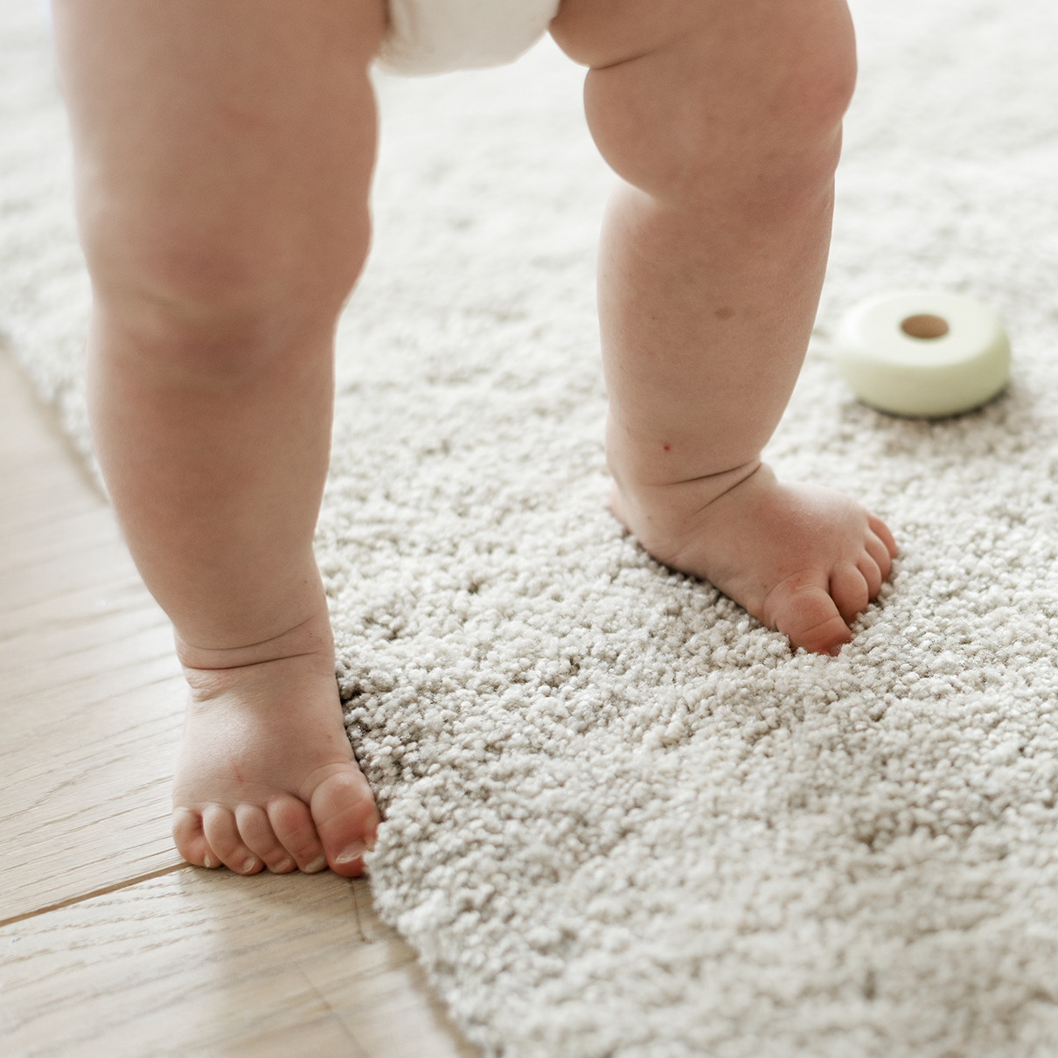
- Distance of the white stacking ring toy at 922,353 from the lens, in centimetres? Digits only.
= 87.3
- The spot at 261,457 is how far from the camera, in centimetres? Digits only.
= 65.2
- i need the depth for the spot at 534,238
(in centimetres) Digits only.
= 101.8
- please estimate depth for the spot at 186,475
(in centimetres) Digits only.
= 64.7
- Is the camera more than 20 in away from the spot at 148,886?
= yes
